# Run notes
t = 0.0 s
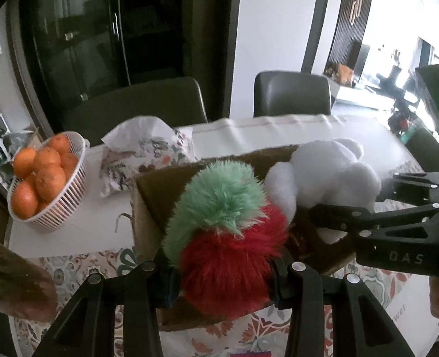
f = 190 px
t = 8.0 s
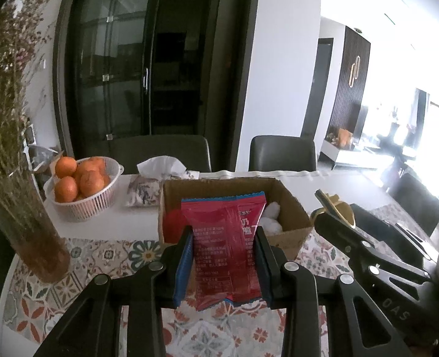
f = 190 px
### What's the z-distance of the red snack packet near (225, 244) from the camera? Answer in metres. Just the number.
0.103

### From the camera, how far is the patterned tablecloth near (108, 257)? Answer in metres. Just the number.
0.330

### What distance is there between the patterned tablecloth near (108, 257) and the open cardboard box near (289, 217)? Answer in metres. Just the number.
0.384

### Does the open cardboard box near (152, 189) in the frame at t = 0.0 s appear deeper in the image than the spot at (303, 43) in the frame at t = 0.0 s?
No.

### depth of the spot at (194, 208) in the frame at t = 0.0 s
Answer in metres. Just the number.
0.082

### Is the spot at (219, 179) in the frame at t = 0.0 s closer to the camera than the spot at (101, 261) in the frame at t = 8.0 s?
Yes.

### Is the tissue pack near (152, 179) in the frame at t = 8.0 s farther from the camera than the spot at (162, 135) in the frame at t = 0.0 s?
Yes.

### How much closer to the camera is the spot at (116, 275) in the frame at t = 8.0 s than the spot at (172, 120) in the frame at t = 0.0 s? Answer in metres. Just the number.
0.169

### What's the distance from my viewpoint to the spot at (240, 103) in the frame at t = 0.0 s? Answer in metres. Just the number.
1.410

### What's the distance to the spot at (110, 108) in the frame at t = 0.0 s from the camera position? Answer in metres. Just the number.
0.411

